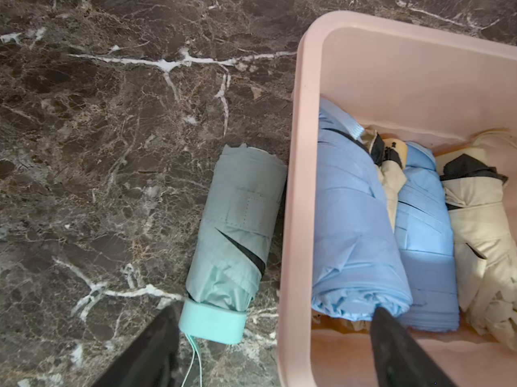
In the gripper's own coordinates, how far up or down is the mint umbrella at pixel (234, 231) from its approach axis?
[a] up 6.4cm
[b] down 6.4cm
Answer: b
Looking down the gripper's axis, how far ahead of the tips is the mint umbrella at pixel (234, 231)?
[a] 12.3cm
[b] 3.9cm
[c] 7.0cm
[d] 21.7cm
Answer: a
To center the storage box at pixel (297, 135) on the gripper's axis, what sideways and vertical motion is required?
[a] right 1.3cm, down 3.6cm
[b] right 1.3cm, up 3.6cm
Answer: b
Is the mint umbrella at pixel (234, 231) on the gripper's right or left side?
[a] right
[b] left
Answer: b
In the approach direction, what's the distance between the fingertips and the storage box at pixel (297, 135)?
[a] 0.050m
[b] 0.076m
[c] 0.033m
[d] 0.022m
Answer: b
